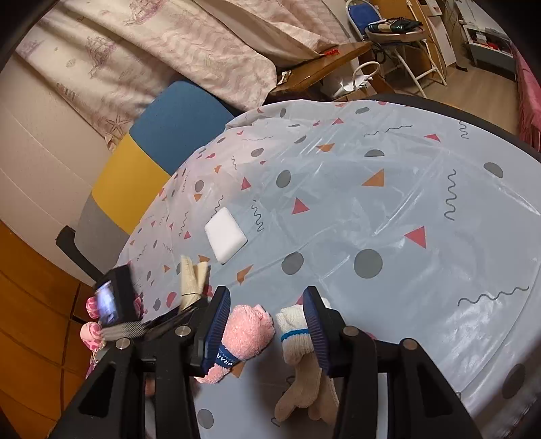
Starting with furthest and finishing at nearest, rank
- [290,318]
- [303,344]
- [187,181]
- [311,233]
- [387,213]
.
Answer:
1. [187,181]
2. [311,233]
3. [387,213]
4. [290,318]
5. [303,344]

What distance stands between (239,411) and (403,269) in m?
0.239

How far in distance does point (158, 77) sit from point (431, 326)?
1206 millimetres

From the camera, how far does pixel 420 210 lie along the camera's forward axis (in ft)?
0.588

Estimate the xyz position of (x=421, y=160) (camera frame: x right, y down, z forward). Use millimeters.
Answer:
(202, -99, 201)

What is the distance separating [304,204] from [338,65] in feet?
2.305

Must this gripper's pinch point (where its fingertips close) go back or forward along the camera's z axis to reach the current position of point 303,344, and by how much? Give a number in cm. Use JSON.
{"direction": "forward", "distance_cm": 2.0}

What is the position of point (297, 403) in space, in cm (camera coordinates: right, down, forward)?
(2.6, 13.7, 12.8)

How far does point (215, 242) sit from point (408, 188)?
300 mm

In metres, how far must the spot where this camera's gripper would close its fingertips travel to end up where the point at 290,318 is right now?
0.059

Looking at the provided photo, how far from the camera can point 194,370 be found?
0.063m

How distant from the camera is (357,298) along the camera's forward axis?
18.2 centimetres

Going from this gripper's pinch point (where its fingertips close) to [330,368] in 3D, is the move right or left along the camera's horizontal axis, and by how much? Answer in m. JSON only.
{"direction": "right", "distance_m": 0.023}

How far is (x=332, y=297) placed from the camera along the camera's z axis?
19.9 centimetres

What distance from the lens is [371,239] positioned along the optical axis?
20.4 centimetres

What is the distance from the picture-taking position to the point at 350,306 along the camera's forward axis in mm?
182

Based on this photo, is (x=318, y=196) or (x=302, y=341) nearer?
(x=302, y=341)

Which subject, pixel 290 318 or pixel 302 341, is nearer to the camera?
pixel 302 341

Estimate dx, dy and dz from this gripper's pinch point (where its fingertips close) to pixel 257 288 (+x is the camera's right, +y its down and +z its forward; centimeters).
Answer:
(-1.3, 3.3, 14.0)

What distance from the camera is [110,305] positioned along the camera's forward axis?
156mm

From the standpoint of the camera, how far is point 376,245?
19.6 centimetres

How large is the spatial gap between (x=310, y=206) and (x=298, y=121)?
304 millimetres

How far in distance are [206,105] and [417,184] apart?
851 mm

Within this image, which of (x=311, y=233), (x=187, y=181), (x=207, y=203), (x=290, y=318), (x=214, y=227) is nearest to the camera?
(x=290, y=318)

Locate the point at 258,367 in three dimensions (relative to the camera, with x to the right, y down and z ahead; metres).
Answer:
(-0.008, 0.150, 0.203)

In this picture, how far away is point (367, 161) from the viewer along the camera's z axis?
256 mm

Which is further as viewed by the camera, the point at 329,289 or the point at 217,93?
the point at 217,93
